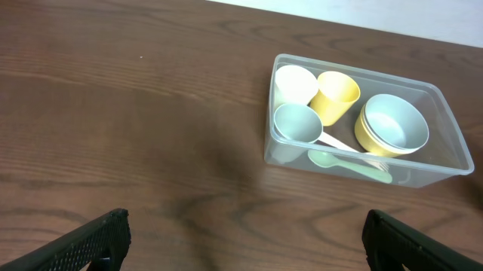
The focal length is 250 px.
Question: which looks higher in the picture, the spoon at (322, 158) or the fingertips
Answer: The spoon at (322, 158).

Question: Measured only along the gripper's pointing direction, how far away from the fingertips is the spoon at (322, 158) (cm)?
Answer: About 25.0 centimeters.

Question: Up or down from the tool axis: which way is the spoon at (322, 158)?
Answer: Down.

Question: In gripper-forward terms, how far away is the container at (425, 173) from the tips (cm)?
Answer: About 24.1 centimeters.

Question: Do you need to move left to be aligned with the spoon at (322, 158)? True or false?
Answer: False.

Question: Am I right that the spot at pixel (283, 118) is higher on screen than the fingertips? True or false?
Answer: True.

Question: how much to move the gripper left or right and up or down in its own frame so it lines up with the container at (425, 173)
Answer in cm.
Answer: Right: 28.1 centimeters / down: 14.5 centimeters.

